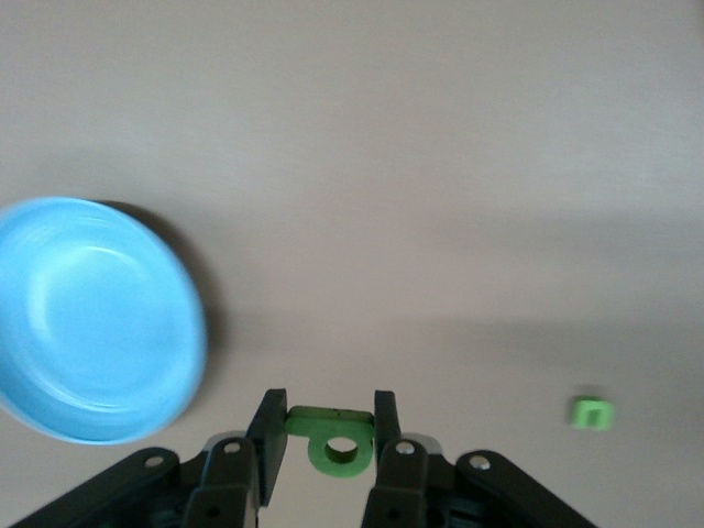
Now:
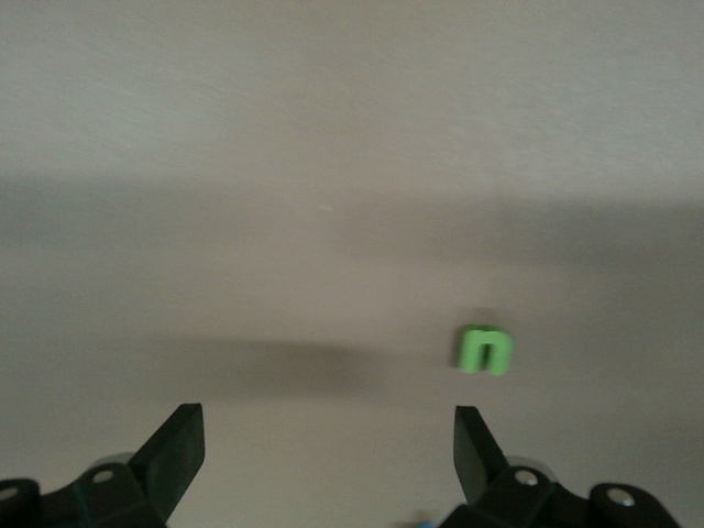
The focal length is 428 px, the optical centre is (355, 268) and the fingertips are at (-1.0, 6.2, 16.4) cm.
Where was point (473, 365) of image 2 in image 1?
[584, 423]
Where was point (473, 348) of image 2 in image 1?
[584, 411]
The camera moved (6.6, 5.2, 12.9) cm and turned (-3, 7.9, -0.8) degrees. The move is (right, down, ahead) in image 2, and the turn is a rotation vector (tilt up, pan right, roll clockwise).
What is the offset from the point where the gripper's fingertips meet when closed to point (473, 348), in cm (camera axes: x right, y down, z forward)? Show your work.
Same point in image 1: (584, 411)
Lens distortion: small, but the parallax is too slight for a reliable depth
Estimated depth ≈ 21.2 cm
Right of the camera = (x - centre x) × depth / focal length = (473 - 355) × 21.2 / 428 = 5.8 cm
Down from the camera = (y - centre y) × depth / focal length = (348 - 268) × 21.2 / 428 = 4.0 cm
Offset = (right, down, depth) - fingertips = (5.8, 4.0, 21.2) - (-1.0, 6.2, 16.4) = (6.8, -2.2, 4.8) cm
Would closing now pinch that exact spot? no
